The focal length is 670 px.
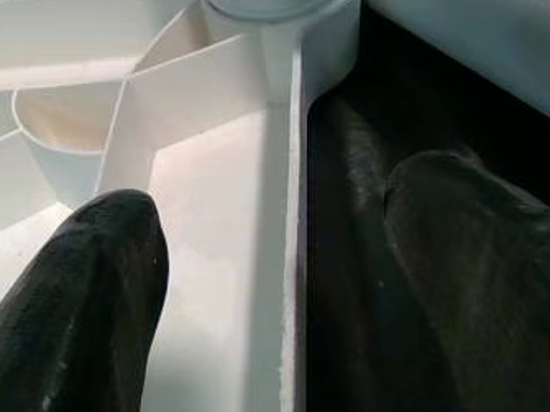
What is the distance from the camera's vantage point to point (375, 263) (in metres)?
0.17

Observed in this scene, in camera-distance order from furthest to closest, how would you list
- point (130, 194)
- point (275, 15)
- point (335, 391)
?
point (275, 15)
point (335, 391)
point (130, 194)

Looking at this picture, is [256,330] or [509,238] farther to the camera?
[256,330]

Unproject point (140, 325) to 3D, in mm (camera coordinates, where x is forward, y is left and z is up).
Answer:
(80, 16, -14)

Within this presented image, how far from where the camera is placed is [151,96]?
18.2 cm

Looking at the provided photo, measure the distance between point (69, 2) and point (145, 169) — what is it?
6.1 centimetres

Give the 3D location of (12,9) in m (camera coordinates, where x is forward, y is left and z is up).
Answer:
(0.198, 0.082, 0.062)

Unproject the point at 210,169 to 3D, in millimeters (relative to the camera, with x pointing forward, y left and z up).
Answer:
(185, 18, 10)

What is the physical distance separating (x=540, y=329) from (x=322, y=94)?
144 millimetres

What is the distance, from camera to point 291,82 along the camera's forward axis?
0.627 feet

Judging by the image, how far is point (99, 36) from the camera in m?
0.21

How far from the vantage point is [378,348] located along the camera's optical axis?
15.0 centimetres

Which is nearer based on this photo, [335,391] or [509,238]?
[509,238]

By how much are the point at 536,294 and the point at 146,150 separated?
134 mm

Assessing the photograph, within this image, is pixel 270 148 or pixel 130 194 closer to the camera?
pixel 130 194

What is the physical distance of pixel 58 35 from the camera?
8.11 inches

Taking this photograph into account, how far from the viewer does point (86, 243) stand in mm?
76

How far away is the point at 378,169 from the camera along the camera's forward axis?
184 millimetres

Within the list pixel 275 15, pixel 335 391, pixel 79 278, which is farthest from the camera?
pixel 275 15

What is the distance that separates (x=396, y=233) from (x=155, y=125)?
0.315ft

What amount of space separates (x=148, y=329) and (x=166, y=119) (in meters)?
0.11

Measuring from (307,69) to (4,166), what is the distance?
0.09 metres

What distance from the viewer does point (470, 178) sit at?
0.09m
